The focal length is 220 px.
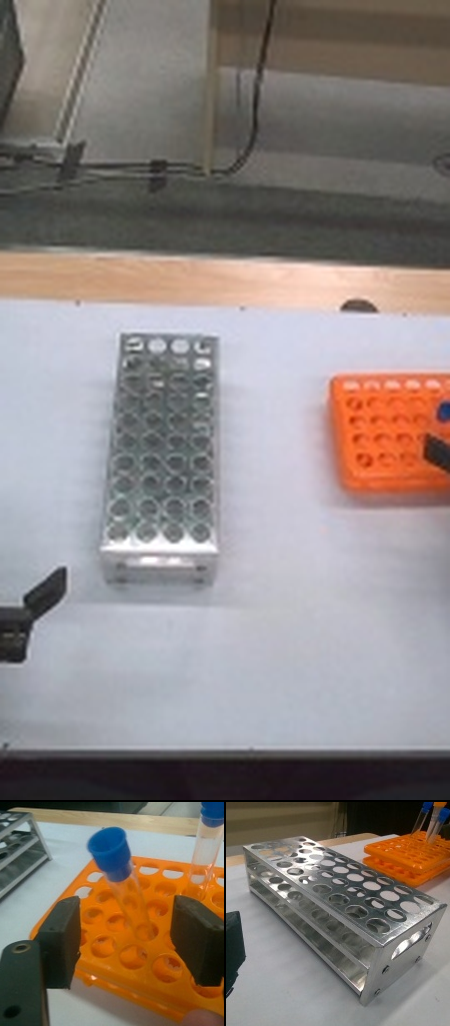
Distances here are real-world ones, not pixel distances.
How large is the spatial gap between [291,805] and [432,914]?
66.10 inches

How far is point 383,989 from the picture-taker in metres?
0.209

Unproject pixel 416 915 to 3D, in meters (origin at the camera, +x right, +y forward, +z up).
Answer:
(0.068, 0.191, -0.001)

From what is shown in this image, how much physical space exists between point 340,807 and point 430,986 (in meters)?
1.893

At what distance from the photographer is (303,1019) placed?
0.587 feet

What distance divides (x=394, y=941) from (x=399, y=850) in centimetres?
30.7

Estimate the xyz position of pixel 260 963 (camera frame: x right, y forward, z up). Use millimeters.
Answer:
(-81, 222, -52)

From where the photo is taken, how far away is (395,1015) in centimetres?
19.2

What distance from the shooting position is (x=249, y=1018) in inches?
6.86

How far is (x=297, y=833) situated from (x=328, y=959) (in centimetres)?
171.6

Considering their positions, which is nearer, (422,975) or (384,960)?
(384,960)

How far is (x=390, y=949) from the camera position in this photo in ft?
0.551

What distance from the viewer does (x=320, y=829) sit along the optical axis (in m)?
1.873

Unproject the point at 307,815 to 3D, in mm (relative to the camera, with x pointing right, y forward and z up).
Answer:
(-245, 1725, 788)

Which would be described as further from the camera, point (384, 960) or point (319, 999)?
point (319, 999)

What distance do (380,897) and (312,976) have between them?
0.103m

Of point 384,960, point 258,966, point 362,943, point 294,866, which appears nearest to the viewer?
point 384,960

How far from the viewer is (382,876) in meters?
0.251

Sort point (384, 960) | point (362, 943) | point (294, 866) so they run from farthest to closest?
point (294, 866) → point (362, 943) → point (384, 960)

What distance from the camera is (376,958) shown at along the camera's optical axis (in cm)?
16.4

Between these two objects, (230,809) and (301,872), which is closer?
(301,872)

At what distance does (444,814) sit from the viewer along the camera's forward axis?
0.450 meters

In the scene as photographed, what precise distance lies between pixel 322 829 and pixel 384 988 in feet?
6.125
